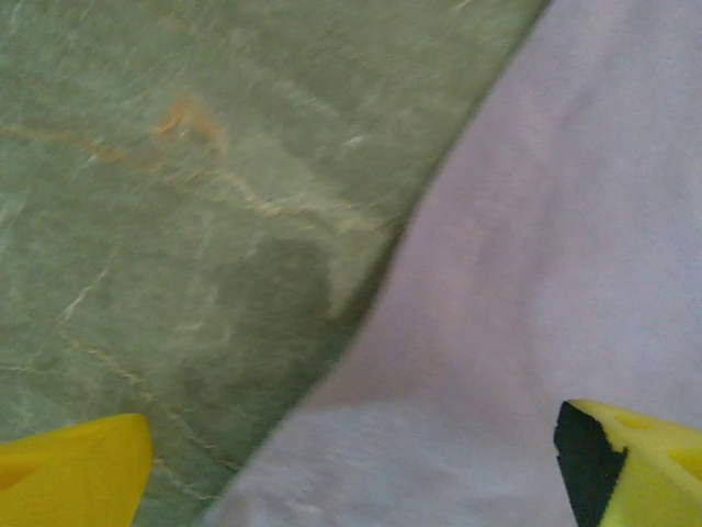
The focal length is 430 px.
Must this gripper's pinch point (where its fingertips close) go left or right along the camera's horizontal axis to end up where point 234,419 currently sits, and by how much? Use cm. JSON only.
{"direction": "left", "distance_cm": 3.1}

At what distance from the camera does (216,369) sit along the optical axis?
0.11 metres

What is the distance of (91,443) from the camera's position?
0.08 meters

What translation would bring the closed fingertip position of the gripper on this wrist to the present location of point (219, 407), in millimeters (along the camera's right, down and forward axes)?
(-35, 3, 20)

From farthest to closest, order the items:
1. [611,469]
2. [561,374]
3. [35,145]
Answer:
1. [561,374]
2. [35,145]
3. [611,469]

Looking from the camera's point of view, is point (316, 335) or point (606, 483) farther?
point (316, 335)

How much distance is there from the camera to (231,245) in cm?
11.6

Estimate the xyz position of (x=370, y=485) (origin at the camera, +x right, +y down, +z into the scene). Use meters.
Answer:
(0.007, 0.061, 0.119)

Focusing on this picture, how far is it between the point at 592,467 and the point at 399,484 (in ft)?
0.18

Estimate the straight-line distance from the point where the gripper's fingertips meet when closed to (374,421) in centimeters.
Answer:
2.9

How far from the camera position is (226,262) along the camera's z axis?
0.12 m

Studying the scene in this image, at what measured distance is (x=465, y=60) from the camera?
0.13 metres

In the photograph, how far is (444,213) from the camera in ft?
0.41

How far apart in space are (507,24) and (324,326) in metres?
0.11

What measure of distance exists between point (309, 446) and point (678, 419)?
4.58 inches

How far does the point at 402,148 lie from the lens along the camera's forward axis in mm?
124

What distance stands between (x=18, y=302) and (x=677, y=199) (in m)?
0.19

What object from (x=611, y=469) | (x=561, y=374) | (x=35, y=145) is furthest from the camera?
(x=561, y=374)

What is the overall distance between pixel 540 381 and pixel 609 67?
0.10 metres

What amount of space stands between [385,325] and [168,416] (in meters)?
0.06

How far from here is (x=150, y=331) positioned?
0.367ft

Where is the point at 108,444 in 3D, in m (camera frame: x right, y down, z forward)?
(-0.044, 0.033, 0.080)

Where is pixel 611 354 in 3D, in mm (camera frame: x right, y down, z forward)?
(82, 28, 132)

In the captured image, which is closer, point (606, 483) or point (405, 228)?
point (606, 483)

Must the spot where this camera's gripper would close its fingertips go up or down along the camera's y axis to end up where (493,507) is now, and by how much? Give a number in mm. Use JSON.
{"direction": "down", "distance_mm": 36}

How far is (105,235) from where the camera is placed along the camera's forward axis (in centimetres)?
11.1
